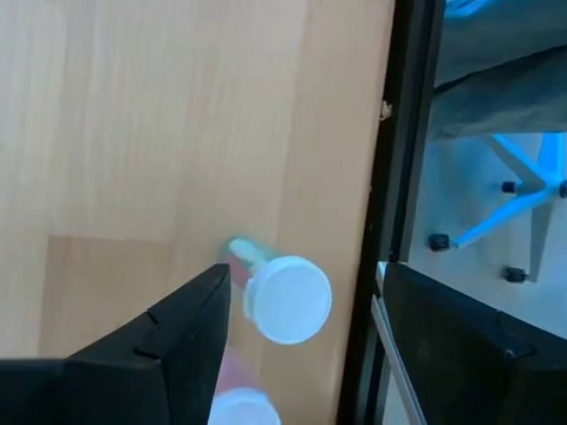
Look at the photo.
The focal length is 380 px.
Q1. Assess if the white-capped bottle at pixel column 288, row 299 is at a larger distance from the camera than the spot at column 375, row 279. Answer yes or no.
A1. No

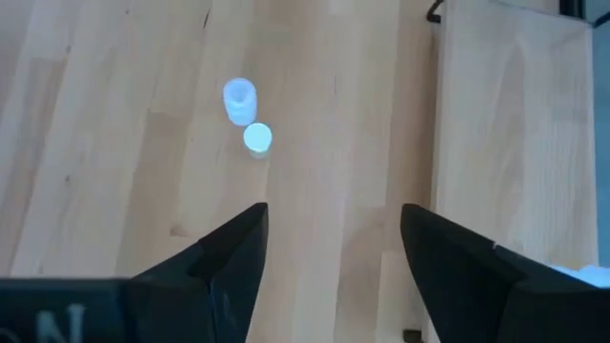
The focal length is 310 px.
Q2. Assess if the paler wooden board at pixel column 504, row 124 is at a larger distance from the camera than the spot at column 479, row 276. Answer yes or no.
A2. Yes

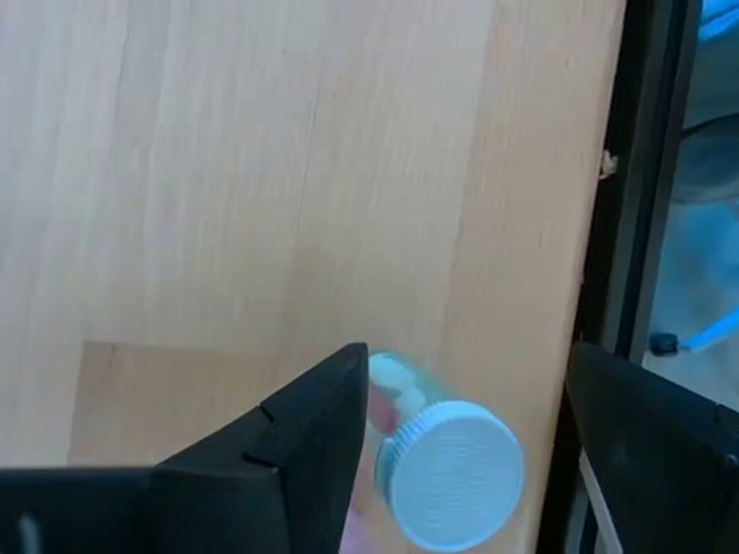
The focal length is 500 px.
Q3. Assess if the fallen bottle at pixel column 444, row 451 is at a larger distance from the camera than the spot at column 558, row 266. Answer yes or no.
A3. No

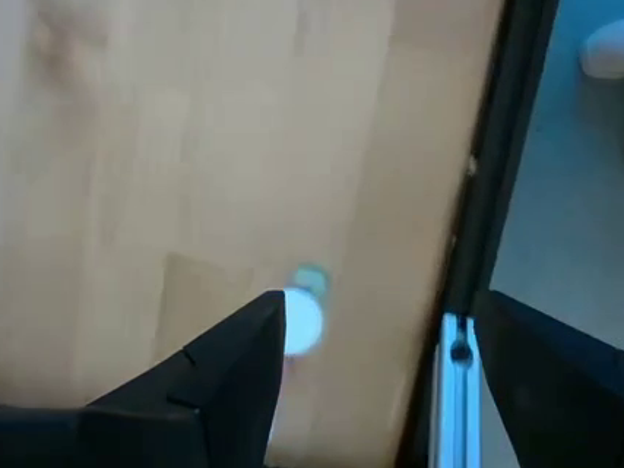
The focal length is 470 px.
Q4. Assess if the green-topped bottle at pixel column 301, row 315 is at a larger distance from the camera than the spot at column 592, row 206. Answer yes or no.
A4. No

